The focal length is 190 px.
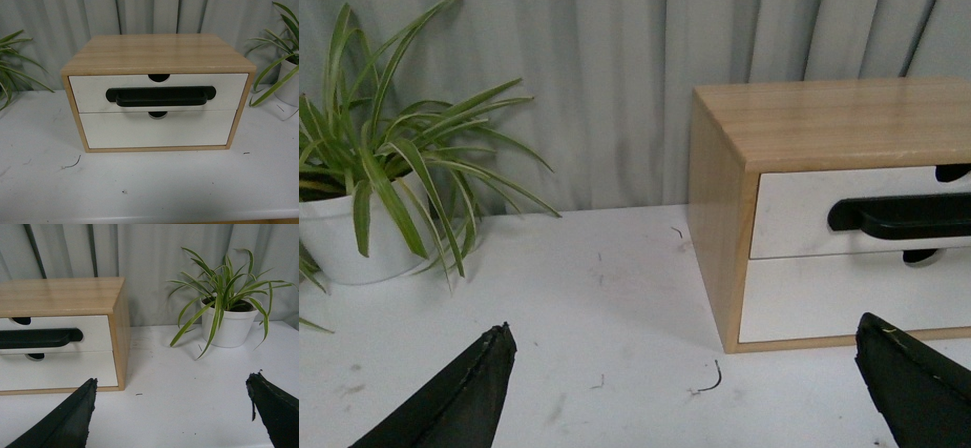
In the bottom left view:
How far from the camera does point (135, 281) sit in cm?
61.7

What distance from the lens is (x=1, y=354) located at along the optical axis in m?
0.365

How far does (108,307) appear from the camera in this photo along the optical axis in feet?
1.098

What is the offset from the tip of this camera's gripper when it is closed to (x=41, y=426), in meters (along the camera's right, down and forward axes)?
(-0.047, 0.009, -0.034)

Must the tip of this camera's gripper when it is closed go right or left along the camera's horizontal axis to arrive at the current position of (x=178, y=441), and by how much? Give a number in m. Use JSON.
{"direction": "right", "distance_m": 0.044}

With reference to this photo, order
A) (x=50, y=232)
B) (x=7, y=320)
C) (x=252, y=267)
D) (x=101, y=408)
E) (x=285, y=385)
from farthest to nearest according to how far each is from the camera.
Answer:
1. (x=252, y=267)
2. (x=50, y=232)
3. (x=285, y=385)
4. (x=101, y=408)
5. (x=7, y=320)

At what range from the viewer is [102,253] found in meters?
0.549

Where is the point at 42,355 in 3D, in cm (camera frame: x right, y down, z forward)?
(-21.8, 3.4, 37.5)

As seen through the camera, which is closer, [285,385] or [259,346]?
[285,385]

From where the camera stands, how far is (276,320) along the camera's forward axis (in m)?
0.734

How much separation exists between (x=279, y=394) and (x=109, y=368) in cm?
35.3

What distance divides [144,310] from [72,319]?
375mm

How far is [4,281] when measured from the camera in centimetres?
54.1

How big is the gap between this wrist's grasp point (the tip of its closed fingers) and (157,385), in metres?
0.366

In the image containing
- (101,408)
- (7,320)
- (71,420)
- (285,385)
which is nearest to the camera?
(71,420)

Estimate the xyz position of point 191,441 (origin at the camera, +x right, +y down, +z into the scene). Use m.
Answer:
(0.076, 0.187, 0.335)

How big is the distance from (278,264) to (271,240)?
0.258ft

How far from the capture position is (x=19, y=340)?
32.3 centimetres

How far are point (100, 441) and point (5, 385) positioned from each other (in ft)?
0.849

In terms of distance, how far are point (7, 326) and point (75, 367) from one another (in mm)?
145

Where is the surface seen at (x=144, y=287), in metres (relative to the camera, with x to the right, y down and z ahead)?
(-0.019, -0.173, 0.631)

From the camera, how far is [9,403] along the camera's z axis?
16.37 inches

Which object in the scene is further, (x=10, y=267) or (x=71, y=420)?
(x=10, y=267)

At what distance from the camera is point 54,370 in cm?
39.4

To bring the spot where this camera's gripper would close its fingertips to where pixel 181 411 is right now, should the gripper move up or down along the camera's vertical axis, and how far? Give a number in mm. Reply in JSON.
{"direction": "down", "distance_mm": 131}

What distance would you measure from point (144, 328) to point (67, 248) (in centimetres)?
36.0

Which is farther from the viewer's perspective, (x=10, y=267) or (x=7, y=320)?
(x=10, y=267)
